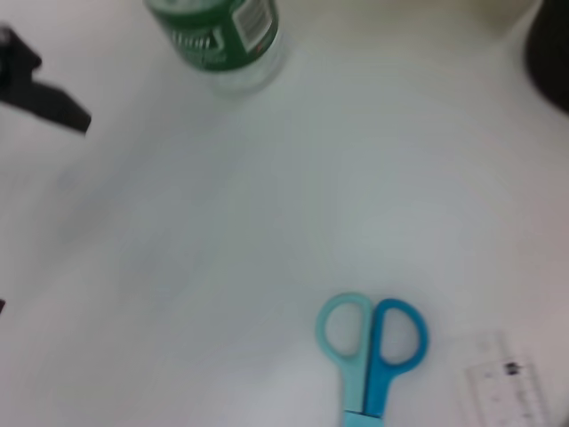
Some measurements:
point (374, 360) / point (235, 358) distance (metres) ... 0.069
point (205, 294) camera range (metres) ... 0.280
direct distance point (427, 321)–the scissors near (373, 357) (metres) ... 0.031
